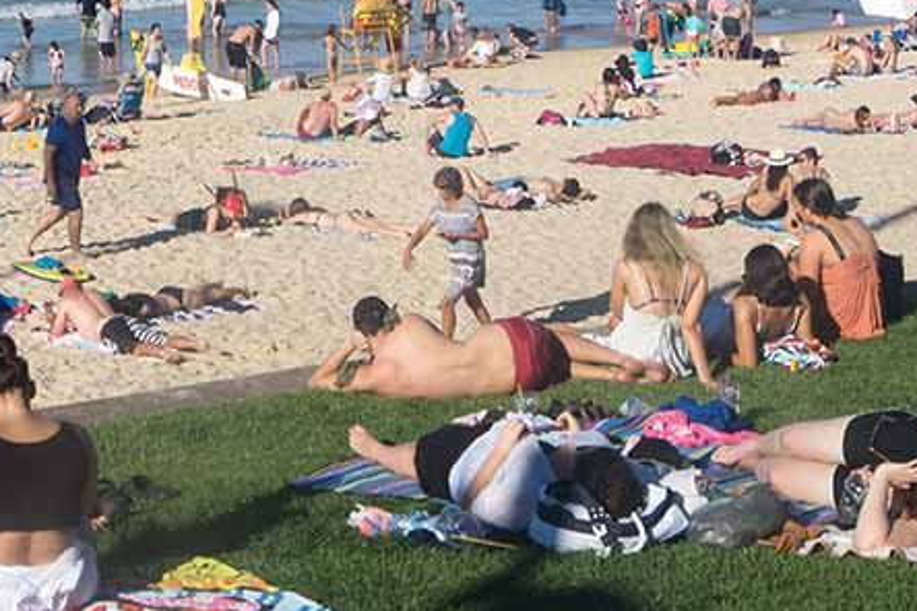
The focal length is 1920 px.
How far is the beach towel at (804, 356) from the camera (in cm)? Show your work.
Opposite edges: (763, 350), (836, 358)
Real span ≈ 38.3 cm
Apparent span = √((836 - 763)² + (358 - 350)²) = 73 px
Depth = focal length · real span / apparent span = 1920 · 38.3 / 73 = 1007.3 cm
